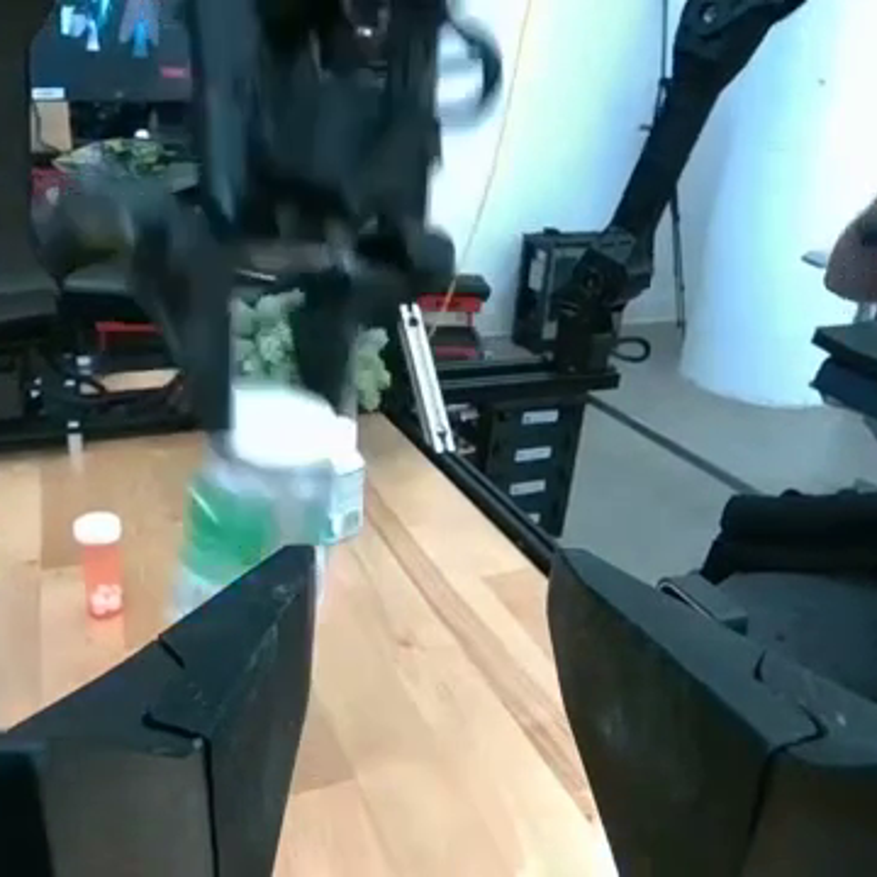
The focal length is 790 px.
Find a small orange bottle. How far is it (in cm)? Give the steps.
Location: (96, 527)
Opposite edges: (96, 512), (100, 617)
Span in the image = sqrt((100 - 96)^2 + (617 - 512)^2) = 105 px
Real span: about 6.7 cm
Depth = focal length * real span / span in the image = 790 * 6.7 / 105 = 50.4 cm
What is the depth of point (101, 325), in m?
1.011
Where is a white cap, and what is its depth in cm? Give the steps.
Location: (286, 417)
Opposite edges: (231, 422), (333, 432)
Span in the image = sqrt((333 - 231)^2 + (432 - 422)^2) = 102 px
Real span: about 4.4 cm
Depth = focal length * real span / span in the image = 790 * 4.4 / 102 = 34.1 cm
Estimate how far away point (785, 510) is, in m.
0.717
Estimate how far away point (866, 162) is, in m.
3.147
